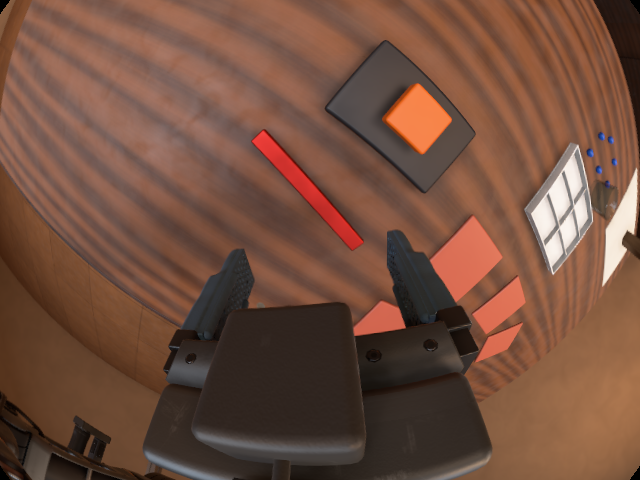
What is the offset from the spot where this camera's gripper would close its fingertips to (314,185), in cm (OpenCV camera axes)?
(-0.3, -6.5, 6.8)

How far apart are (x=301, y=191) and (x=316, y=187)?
1.5 centimetres

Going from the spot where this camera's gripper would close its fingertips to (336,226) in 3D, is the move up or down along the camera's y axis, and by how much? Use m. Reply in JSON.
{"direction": "up", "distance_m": 0.026}

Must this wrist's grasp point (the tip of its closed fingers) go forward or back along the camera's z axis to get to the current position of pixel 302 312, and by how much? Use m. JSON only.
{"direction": "back", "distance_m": 0.105}

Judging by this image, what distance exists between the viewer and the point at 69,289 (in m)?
1.39

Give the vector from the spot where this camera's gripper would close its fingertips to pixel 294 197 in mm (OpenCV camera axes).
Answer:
(-24, -55, 82)

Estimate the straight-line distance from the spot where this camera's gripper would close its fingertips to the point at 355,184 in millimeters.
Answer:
109

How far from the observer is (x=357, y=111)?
0.18 m

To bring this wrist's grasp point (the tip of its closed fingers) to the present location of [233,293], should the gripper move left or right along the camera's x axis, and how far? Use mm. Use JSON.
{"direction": "left", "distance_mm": 48}

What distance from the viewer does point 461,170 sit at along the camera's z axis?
0.22m

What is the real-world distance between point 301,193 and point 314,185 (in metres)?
0.01

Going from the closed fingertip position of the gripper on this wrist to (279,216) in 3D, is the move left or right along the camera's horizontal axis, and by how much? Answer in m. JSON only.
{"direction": "left", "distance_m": 0.041}

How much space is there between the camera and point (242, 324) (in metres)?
0.05

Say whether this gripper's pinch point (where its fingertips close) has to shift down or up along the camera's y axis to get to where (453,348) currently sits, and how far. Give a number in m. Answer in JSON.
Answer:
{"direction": "down", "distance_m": 0.021}

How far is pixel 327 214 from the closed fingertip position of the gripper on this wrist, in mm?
92

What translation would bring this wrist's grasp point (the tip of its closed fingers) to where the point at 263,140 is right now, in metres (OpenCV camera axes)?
(-0.050, -0.104, 0.045)

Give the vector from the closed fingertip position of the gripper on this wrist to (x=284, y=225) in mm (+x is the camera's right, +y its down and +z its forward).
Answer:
(-36, -27, 98)

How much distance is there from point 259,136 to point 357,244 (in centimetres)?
15.3

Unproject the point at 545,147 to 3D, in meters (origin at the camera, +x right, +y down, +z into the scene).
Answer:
(0.309, -0.127, 0.200)

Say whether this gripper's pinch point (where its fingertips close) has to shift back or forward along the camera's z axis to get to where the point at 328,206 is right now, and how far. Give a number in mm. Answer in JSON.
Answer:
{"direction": "forward", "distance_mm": 79}
